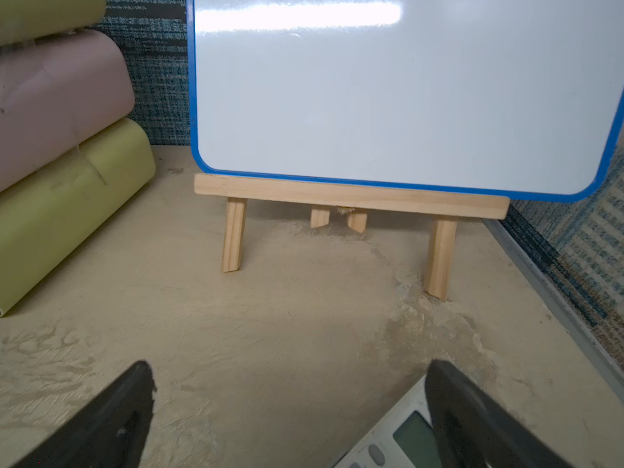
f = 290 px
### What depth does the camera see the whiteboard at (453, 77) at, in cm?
about 19.5 centimeters

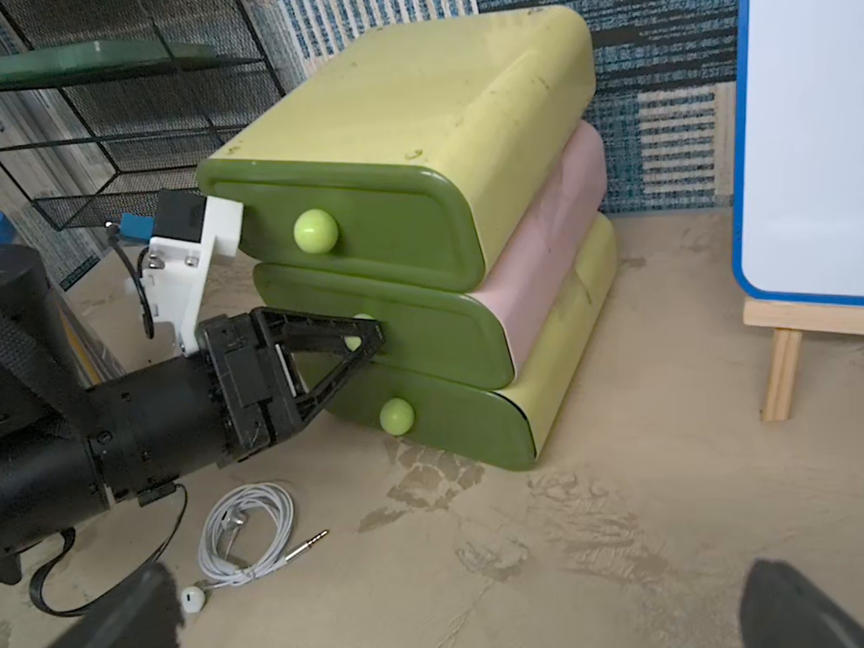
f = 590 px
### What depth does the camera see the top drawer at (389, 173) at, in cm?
about 28.9 centimeters

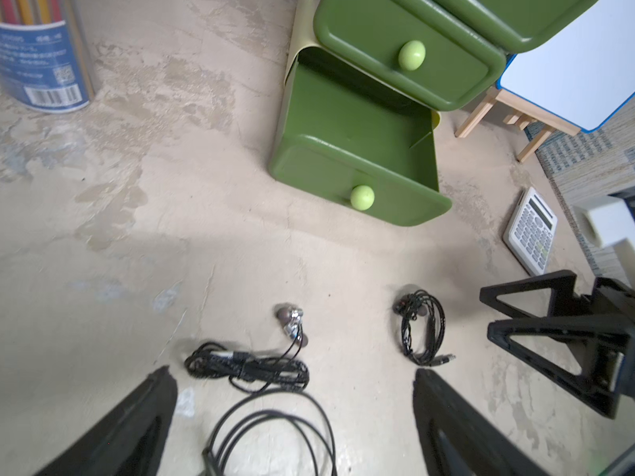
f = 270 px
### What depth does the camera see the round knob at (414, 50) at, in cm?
about 24.1 centimeters

